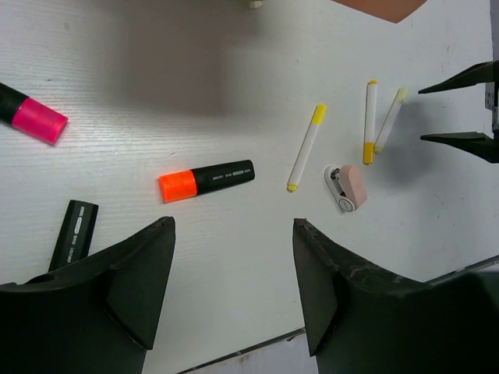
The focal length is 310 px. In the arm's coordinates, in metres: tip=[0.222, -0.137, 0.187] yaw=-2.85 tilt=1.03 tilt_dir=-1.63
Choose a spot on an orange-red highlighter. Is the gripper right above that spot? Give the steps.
Orange-red highlighter: pixel (206, 181)
Going straight down, the gripper lands at: (150, 214)
Offset right in the picture ~ 0.052 m
Offset up in the picture ~ 0.034 m
Picture right, in the arm's axes = (cos(yaw), sin(yaw)) = (cos(-2.85), sin(-2.85)) = (-0.958, -0.287)
Picture up, in the arm's axes = (-sin(yaw), cos(yaw)) = (0.287, -0.958)
Move = offset right * picture right + offset up * picture up = 0.052 * (-0.958, -0.287) + 0.034 * (0.287, -0.958) = (-0.040, -0.047) m
Goal = tip + move = (0.222, -0.137) + (-0.040, -0.047) = (0.182, -0.184) m
Length of the move = sqrt((-0.040)**2 + (-0.047)**2) = 0.062 m
Lined up (within 0.02 m)? 0.062 >= 0.02, so no
